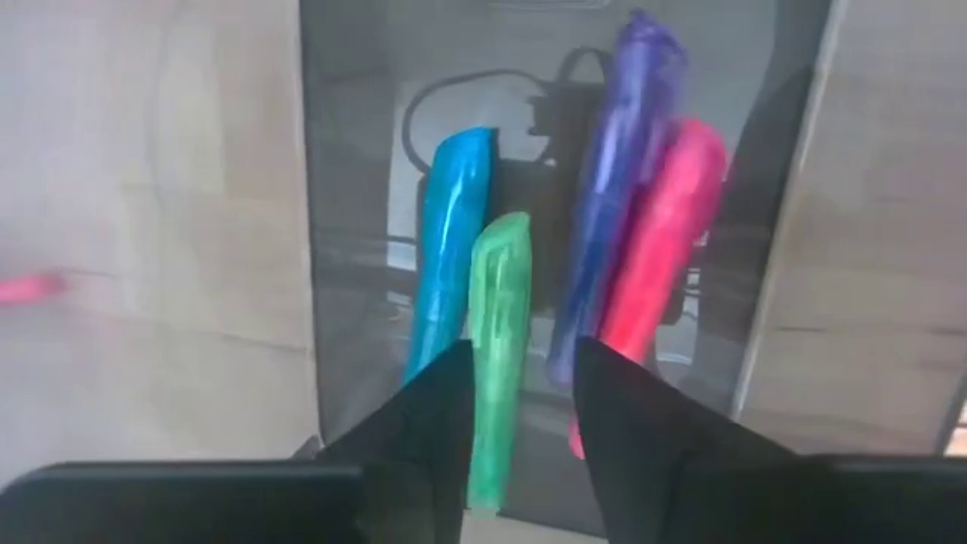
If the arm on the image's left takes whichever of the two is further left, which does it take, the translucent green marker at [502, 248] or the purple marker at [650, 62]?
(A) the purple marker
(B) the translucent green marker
(B) the translucent green marker
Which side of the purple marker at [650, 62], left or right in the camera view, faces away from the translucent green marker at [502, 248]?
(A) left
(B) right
(B) right
